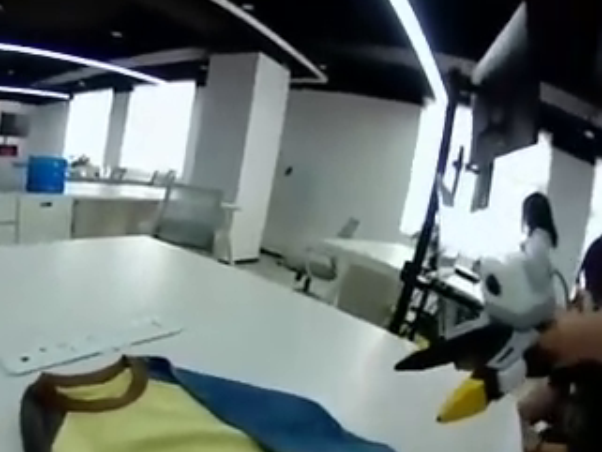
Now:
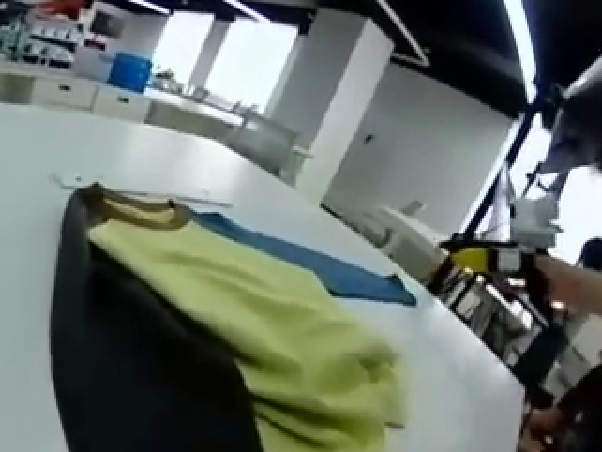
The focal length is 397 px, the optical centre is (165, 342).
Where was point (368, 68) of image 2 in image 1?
[271, 102]
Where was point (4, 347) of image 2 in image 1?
out of view
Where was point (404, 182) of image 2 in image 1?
[334, 205]
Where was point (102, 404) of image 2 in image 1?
out of view
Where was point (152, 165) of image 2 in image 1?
[92, 303]
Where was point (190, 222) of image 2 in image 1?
[149, 381]
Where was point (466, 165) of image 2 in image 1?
[388, 166]
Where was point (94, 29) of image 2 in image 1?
[2, 131]
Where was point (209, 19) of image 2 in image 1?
[108, 94]
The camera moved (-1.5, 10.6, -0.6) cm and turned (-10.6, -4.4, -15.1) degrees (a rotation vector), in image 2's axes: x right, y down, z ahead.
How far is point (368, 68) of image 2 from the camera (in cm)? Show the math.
Same point in image 1: (271, 102)
Lens distortion: too large to triangulate
Depth by eye ≈ 326.3 cm
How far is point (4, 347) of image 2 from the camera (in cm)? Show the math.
Same point in image 1: out of view, so can't triangulate
Depth by eye ≈ 22.6 cm
